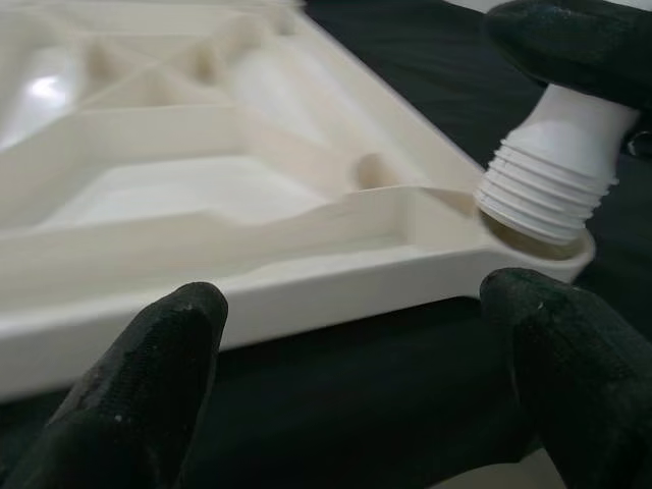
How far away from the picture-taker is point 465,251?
0.562 feet

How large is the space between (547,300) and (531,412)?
0.073 ft

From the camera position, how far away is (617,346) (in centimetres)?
6.3

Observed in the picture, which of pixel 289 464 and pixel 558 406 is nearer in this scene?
pixel 558 406

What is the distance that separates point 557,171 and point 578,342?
110 millimetres

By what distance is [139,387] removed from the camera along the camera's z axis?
0.203 ft

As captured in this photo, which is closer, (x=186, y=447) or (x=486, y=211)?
(x=186, y=447)

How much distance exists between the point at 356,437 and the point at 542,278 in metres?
0.117

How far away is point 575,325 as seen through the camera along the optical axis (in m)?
0.069

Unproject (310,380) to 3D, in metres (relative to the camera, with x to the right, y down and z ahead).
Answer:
(-0.009, 0.057, 0.173)

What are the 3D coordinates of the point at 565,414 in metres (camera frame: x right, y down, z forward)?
(0.039, 0.028, 0.068)

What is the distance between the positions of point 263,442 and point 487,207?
0.131 metres

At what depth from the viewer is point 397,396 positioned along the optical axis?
0.179 meters

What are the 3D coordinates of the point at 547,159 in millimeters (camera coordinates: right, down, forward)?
(82, -33, 156)

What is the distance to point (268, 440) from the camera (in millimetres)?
159

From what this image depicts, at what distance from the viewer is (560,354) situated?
0.068 m

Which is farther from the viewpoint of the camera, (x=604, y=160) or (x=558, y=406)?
(x=604, y=160)

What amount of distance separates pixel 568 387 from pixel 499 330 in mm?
23

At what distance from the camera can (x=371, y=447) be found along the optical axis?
6.86 inches

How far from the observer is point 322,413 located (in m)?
0.169
